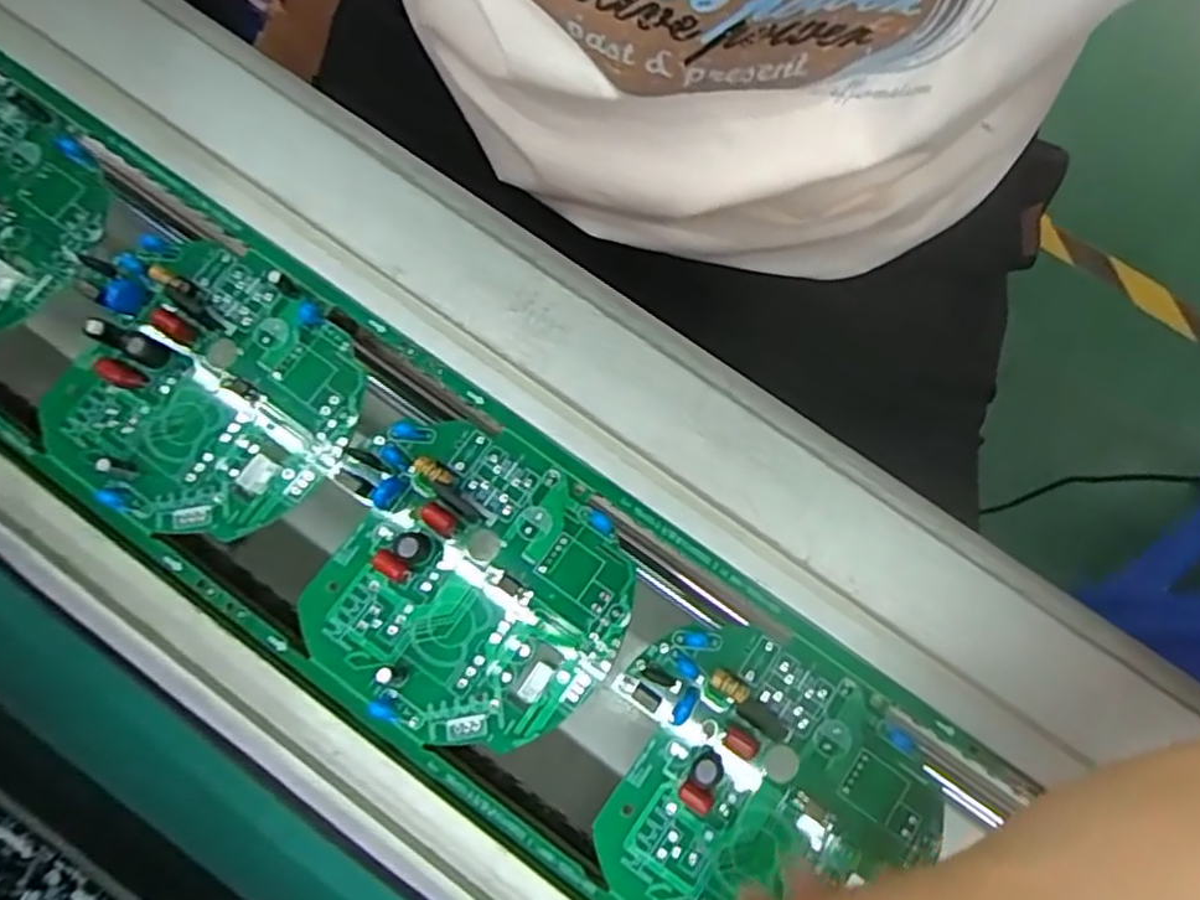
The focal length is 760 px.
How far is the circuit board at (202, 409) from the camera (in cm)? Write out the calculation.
Endpoints: (39, 401), (363, 401)
Real span ≈ 9.7 cm
Apparent span = 363 - 39 = 324 px
Depth = focal length × real span / apparent span = 760 × 9.7 / 324 = 22.8 cm
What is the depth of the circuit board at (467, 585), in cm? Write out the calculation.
Endpoints: (528, 443), (396, 730)
Real span ≈ 9.1 cm
Apparent span = √((528 - 396)² + (730 - 443)²) = 316 px
Depth = focal length × real span / apparent span = 760 × 9.1 / 316 = 21.9 cm
